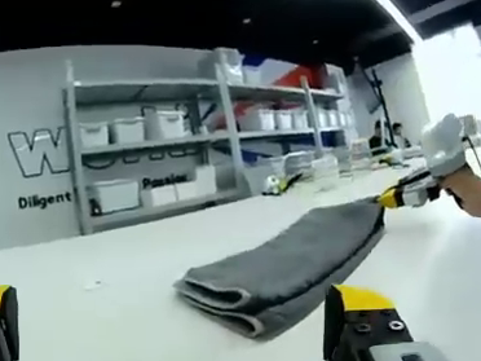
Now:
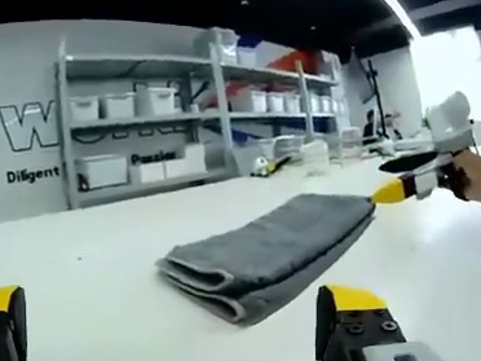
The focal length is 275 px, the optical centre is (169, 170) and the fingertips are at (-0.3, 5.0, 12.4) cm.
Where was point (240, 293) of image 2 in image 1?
[257, 309]
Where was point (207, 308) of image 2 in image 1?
[226, 326]
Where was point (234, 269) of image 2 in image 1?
[251, 287]
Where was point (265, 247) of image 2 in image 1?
[281, 264]
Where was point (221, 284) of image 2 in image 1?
[239, 301]
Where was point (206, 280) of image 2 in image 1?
[223, 298]
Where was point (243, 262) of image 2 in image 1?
[260, 279]
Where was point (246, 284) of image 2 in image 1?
[263, 300]
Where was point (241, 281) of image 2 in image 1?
[258, 298]
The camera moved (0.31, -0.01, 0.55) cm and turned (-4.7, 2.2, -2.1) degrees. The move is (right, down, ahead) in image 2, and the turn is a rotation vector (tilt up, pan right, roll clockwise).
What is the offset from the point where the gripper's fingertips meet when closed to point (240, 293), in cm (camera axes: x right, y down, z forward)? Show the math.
Same point in image 1: (257, 309)
Lens distortion: too large to triangulate
Depth by eye ≈ 21.9 cm
Right of the camera ≈ 6.2 cm
Down from the camera ≈ 10.9 cm
From the fingertips = (right, down, depth) - fingertips = (6.2, 10.9, 21.9) - (-0.3, 5.0, 12.4) = (6.5, 5.9, 9.5) cm
Between the fingers? no
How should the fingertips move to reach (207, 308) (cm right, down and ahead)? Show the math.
Same point in image 1: (226, 326)
Lens distortion: too large to triangulate
Depth by eye ≈ 23.4 cm
Right of the camera ≈ 3.6 cm
Down from the camera ≈ 13.0 cm
From the fingertips = (right, down, depth) - fingertips = (3.6, 13.0, 23.4) - (-0.3, 5.0, 12.4) = (3.9, 8.0, 11.0) cm
Between the fingers? no
